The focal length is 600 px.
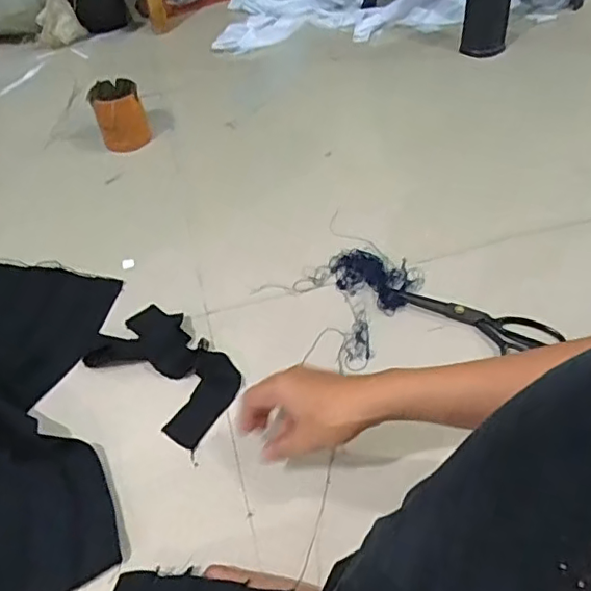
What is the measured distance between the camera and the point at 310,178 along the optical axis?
141.5 cm

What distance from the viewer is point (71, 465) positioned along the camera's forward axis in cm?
62.2

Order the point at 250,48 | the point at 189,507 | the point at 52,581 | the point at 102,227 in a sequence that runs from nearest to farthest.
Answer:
the point at 52,581, the point at 189,507, the point at 102,227, the point at 250,48

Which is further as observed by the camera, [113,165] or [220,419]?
[113,165]

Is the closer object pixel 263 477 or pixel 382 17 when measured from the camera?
pixel 263 477

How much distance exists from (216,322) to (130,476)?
214 mm

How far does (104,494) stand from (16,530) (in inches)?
3.38

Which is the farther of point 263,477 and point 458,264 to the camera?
point 458,264

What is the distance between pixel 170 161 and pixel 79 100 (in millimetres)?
244

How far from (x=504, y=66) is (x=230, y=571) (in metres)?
1.061

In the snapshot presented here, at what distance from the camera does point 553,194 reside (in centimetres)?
145.0

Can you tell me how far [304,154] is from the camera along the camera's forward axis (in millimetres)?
1371

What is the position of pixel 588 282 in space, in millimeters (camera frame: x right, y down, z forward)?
(450, -20, 918)

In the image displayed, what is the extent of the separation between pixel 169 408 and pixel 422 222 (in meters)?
1.011

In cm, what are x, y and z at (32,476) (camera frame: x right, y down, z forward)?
(-27.0, 18.6, 61.4)

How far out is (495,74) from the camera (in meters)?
1.198

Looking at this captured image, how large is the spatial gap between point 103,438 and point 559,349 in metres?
0.474

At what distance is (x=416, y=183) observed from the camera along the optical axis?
1470mm

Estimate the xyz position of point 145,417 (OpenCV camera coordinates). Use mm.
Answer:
(-170, 138, 675)

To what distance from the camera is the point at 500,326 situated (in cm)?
72.3

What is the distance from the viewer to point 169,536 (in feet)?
1.916

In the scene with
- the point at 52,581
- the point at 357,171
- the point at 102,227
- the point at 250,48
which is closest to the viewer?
the point at 52,581

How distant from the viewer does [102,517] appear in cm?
59.5
